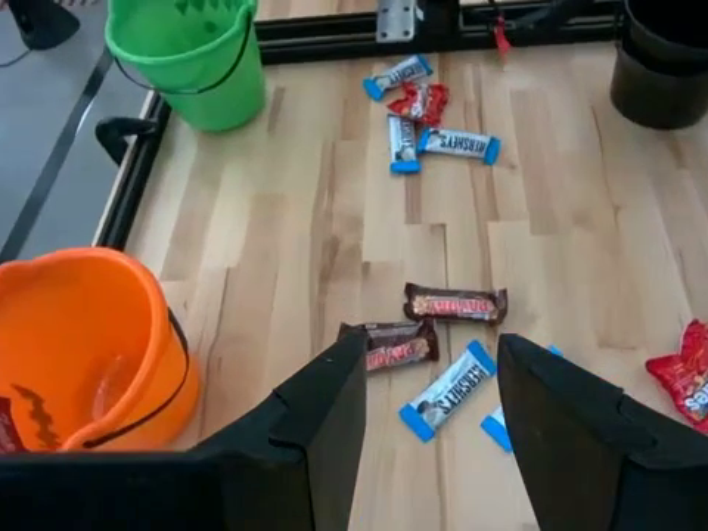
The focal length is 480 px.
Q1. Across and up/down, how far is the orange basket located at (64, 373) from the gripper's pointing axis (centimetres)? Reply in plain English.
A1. In the gripper frame, pointing the fingers straight at the orange basket located at (64, 373) calls for a shift of 30.0cm to the left and 17.4cm down.

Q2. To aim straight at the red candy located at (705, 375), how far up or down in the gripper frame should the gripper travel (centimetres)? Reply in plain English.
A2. Looking through the wrist camera, the vertical separation between the gripper's forward line and the red candy located at (705, 375) is 15.7cm down.

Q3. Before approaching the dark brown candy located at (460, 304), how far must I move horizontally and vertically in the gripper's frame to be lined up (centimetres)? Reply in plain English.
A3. The alignment correction needed for the dark brown candy located at (460, 304) in the end effector's frame is 5.3cm to the right and 12.4cm down.

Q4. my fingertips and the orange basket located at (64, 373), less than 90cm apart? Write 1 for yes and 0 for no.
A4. 1

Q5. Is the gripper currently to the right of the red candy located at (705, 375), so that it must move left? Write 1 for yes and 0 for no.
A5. 0

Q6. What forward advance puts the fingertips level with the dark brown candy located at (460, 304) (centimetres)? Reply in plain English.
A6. In the gripper's forward direction, the gap from the tips to the dark brown candy located at (460, 304) measures 30.6cm.

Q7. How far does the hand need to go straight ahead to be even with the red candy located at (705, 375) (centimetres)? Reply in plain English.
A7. Along the tool axis, the red candy located at (705, 375) sits beyond the tool tip by 23.8cm.

